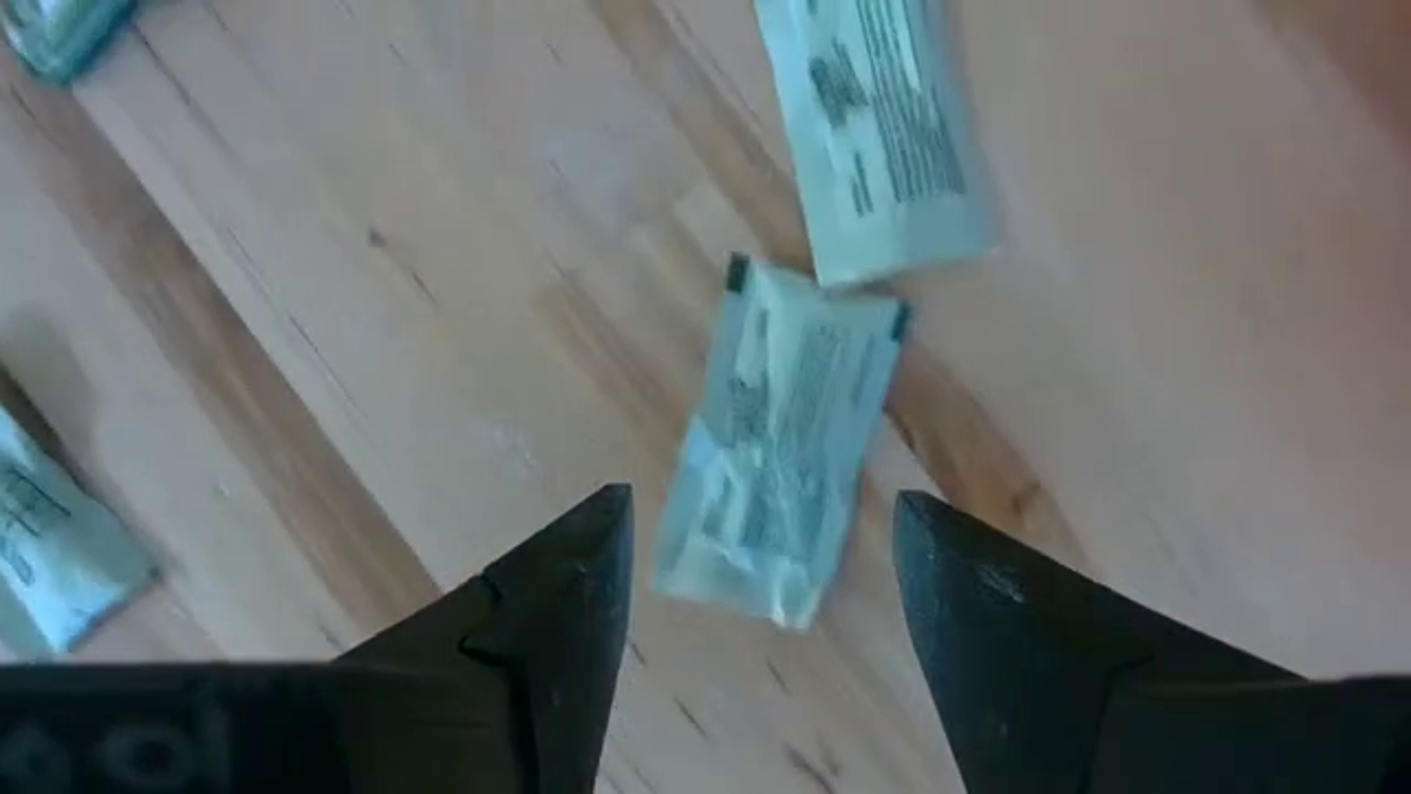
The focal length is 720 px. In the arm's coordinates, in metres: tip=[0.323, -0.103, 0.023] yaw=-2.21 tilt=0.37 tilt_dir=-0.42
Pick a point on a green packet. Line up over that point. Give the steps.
Green packet: pixel (761, 499)
Spot straight below the gripper: (775, 510)
Gap right in the image ~ -0.002 m
Gap up in the image ~ 0.002 m
Image right, in the arm's axes = (cos(yaw), sin(yaw)) = (cos(-2.21), sin(-2.21)) = (-0.597, -0.803)
Image up, in the arm's axes = (-sin(yaw), cos(yaw)) = (0.803, -0.597)
Move = gap right * image right + gap up * image up = -0.002 * (-0.597, -0.803) + 0.002 * (0.803, -0.597) = (0.003, 0.000) m
New position = tip + move = (0.323, -0.103) + (0.003, 0.000) = (0.326, -0.103) m
Distance to move = sqrt(0.003**2 + 0.000**2) = 0.003 m
Lined up before moving (within 0.02 m)? 0.003 < 0.02, so yes
